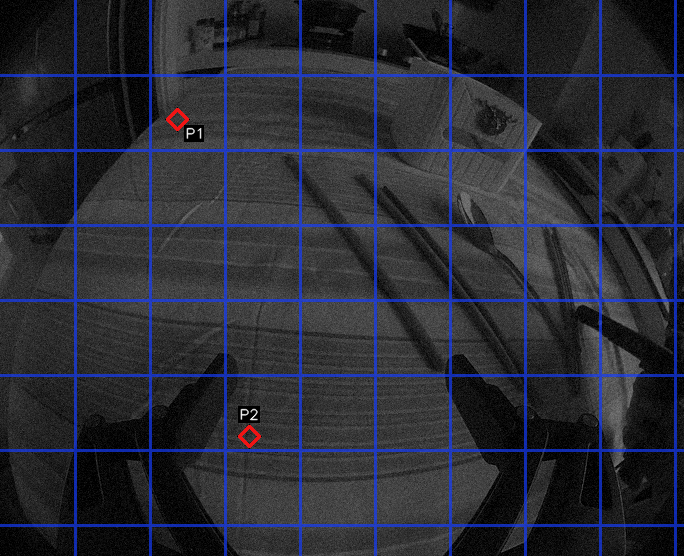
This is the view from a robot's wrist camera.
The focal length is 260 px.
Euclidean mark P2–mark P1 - 39.0 centimeters.
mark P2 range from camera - 10.8 centimeters.
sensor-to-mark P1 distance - 26.6 centimeters.
